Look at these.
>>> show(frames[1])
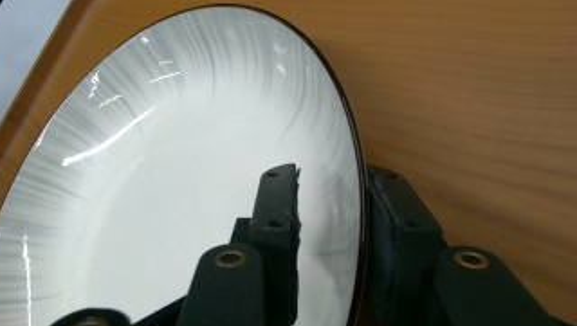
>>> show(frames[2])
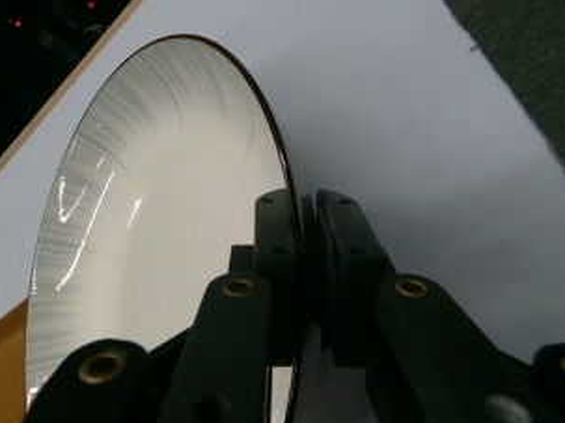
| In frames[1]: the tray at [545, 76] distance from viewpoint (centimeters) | 11.2 |
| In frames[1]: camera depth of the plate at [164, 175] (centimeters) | 17.4 |
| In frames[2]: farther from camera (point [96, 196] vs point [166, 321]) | point [96, 196] |
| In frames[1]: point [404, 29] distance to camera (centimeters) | 14.3 |
